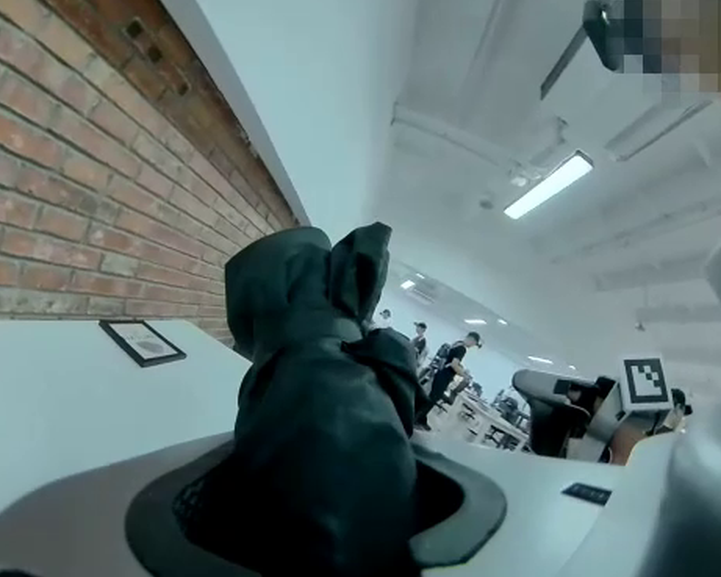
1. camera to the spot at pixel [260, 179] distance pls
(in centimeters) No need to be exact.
86 centimeters or so.
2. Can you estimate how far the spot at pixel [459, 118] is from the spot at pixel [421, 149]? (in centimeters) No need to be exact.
Around 58 centimeters.
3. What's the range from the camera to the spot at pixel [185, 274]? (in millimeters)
It's about 668 millimeters away.
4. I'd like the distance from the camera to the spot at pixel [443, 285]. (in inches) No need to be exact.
That's 137 inches.
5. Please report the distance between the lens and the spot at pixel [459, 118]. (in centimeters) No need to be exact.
I'd say 199 centimeters.
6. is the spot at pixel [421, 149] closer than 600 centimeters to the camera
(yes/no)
Yes.
